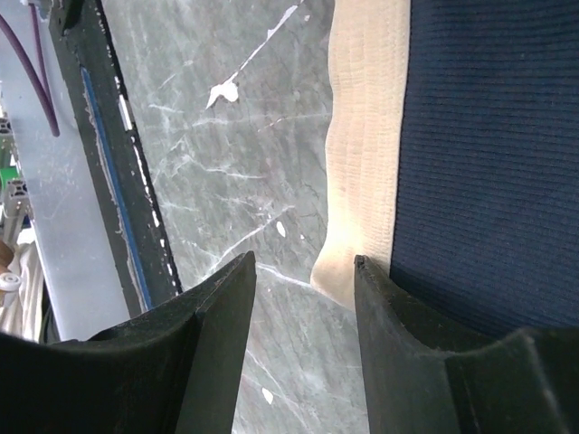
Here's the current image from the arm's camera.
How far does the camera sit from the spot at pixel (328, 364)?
Approx. 18.8 cm
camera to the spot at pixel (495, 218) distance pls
Approx. 11.0 cm
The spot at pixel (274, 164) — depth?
Approx. 19.4 cm
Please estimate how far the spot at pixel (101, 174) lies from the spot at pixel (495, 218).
Approx. 36.4 cm
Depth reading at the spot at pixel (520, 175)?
Approx. 10.3 cm
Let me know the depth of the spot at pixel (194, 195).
Approx. 26.2 cm
